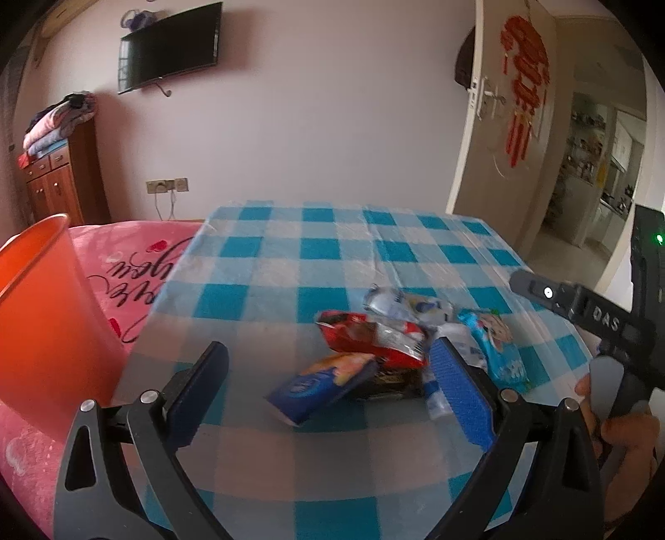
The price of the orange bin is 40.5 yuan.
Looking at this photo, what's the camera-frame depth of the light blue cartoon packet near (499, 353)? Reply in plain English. Looks like 19.0 cm.
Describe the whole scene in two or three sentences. A black gripper with blue pads reaches over a table with a blue and white cloth, where several snack-like packets lie in a pile. An orange bin stands to the left in front of a pink patterned surface. Behind them are a wall-mounted screen, a wooden cabinet with folded fabrics on top, and an open door with a red hanging decoration.
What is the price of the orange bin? The orange bin's price is 40.5 yuan.
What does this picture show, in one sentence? It shows a gripper held over a pile of colourful packets on a covered table in a room, with an orange bin off to the left.
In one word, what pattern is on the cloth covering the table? Checked
